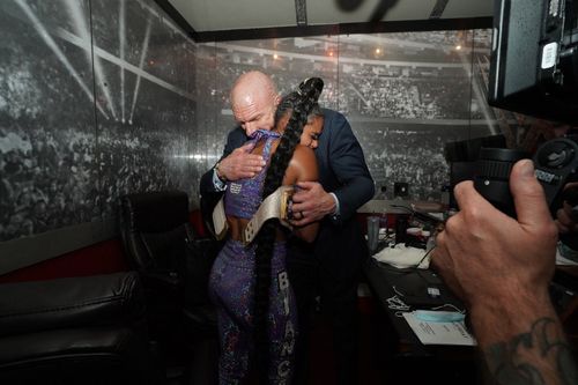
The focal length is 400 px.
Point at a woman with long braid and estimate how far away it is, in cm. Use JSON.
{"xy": [262, 259], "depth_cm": 151.5}
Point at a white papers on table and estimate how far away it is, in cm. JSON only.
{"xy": [439, 332], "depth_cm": 136.0}
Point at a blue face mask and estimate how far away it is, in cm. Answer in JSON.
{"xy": [438, 316], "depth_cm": 146.4}
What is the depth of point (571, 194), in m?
0.801
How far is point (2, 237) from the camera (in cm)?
178.8
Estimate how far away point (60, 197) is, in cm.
212.1
